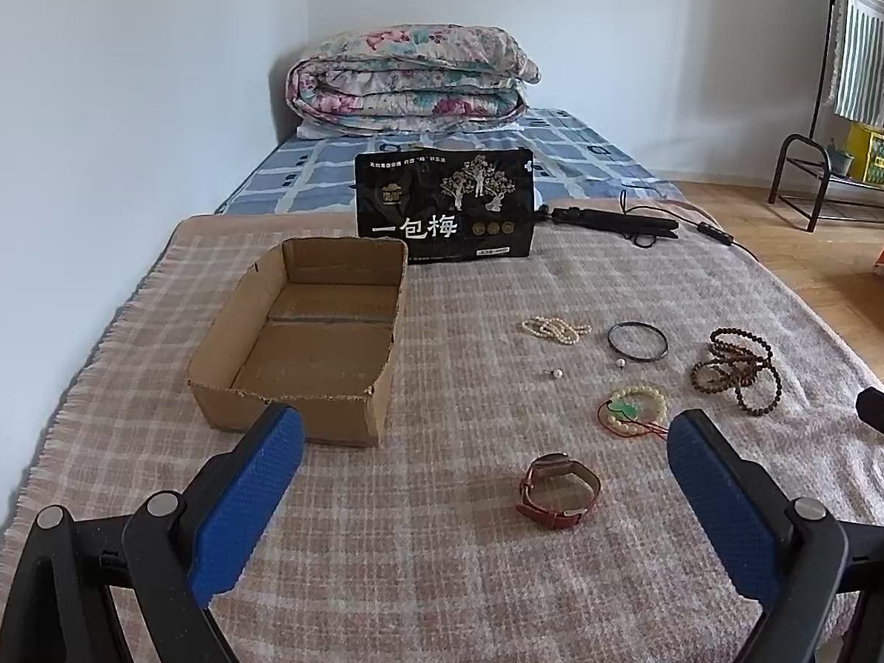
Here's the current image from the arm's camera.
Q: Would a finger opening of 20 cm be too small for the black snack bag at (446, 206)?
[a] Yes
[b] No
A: b
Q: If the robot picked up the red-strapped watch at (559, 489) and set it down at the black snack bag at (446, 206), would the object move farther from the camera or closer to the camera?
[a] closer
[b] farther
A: b
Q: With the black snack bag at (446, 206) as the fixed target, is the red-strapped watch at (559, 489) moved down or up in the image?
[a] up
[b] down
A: a
